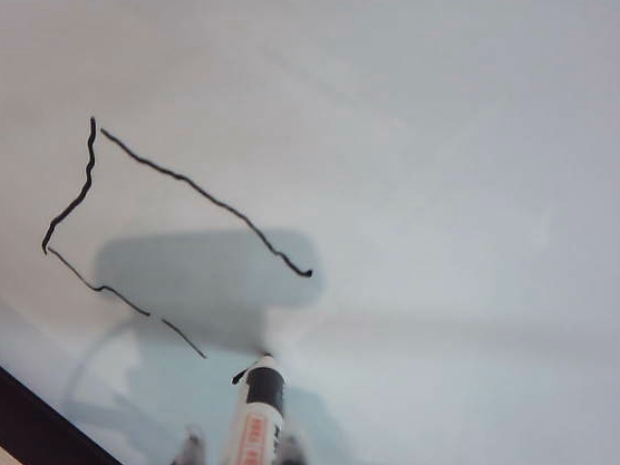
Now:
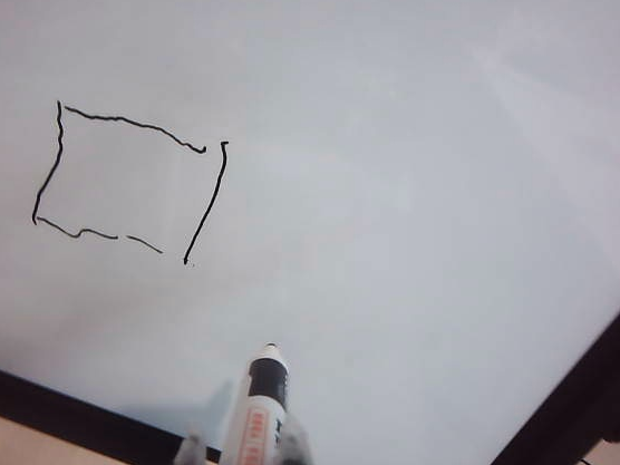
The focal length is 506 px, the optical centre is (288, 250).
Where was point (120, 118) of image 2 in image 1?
[184, 178]
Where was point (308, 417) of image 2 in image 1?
out of view
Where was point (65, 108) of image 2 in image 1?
[101, 132]
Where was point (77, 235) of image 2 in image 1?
[97, 289]
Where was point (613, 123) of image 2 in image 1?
out of view
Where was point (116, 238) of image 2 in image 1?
[148, 314]
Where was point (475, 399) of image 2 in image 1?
out of view
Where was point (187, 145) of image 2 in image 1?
[283, 256]
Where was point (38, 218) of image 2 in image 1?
[49, 249]
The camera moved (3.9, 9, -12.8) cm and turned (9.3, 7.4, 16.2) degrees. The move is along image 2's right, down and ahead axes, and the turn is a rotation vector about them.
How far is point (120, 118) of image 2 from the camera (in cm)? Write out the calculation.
In image 1: (184, 178)
Lens distortion: small
Corrected for the turn = (184, 178) rotated by (-9.3, -7.4, -16.2) degrees = (110, 301)
Shift in y = 301 - 118 = 183 px
Pixels from centre = 301 - 250 = 51 px
Depth = (focal length * move down - pixels from centre * move ahead) / shift = (506 * 9 - 51 * (-12.8)) / 183 = (4554 - (-652.8)) / 183 = 5206.8 / 183 = 28.5 cm
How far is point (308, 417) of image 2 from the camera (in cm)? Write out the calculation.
In image 1: out of view, so can't triangulate
Depth: about 37.9 cm
